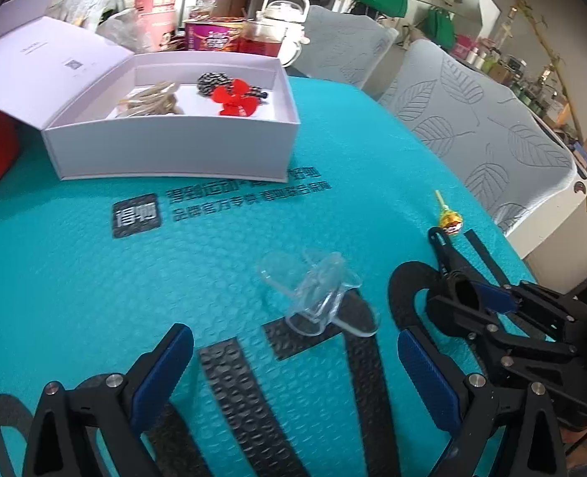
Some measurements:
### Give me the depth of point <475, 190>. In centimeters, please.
Roughly 39.0 cm.

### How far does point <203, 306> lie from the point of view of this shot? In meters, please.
Roughly 0.135 m.

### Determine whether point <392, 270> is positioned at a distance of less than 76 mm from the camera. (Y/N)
N.

